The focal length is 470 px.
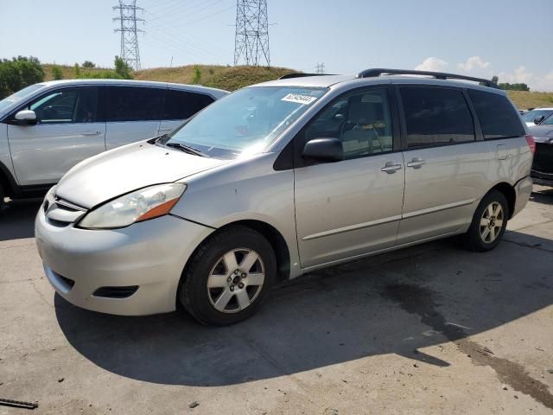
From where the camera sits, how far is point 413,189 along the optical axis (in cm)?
411

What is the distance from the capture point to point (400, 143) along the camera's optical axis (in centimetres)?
404

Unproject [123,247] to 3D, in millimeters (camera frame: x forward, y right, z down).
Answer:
(2816, -922, 242)

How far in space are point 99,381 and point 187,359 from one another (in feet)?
1.69

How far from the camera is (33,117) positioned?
18.9ft

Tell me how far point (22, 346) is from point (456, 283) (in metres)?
3.54

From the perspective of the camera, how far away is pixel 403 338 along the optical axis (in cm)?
329

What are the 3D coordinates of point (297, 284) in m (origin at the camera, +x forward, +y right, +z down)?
(4.12, 0.19, 0.67)

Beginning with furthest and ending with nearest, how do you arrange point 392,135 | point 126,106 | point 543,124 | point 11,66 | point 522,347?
1. point 11,66
2. point 543,124
3. point 126,106
4. point 392,135
5. point 522,347

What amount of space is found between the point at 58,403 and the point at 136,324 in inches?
34.7

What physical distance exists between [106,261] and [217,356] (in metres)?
0.90

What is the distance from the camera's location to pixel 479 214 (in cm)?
488

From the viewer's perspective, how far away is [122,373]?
2.77 metres

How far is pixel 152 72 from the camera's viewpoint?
74.8 m

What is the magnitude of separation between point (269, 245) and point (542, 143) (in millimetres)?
6907

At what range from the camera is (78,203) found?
10.2 feet

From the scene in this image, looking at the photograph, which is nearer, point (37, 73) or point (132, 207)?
point (132, 207)

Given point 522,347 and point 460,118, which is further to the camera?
point 460,118

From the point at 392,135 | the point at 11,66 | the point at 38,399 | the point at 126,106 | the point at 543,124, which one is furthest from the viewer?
the point at 11,66

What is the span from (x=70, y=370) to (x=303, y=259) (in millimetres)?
1746

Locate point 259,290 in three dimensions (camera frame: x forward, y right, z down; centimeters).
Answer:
(338, -12, 59)

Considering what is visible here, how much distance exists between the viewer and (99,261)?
2828 millimetres

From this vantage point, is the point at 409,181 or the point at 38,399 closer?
the point at 38,399
